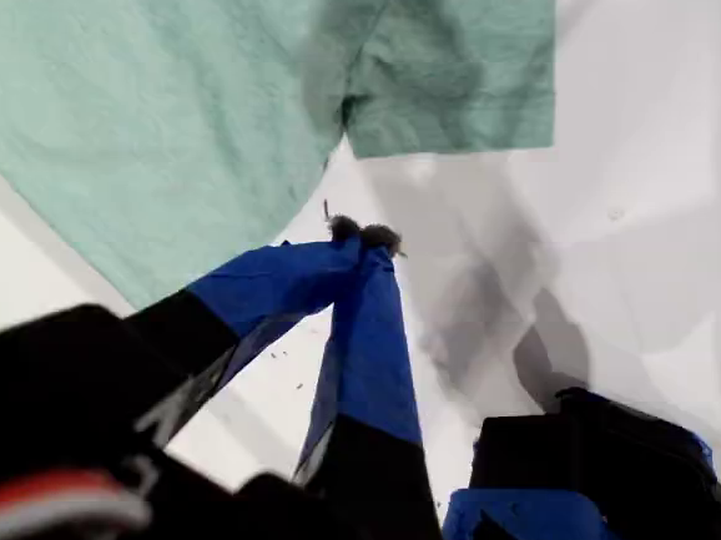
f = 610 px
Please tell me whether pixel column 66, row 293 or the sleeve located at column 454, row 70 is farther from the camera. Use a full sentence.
When pixel column 66, row 293 and the sleeve located at column 454, row 70 are compared by camera distance, the farther is pixel column 66, row 293.
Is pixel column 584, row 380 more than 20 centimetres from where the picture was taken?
Yep
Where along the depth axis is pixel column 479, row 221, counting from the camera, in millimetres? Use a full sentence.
Measured from the camera, pixel column 479, row 221 is 281 millimetres away.
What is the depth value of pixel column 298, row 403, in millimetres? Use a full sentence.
From where the picture was taken, pixel column 298, row 403 is about 372 millimetres away.
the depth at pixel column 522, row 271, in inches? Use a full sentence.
In this image, the depth of pixel column 522, row 271 is roughly 11.2 inches.
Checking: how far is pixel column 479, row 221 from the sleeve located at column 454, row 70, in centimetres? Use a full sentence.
Pixel column 479, row 221 and the sleeve located at column 454, row 70 are 6.7 centimetres apart.
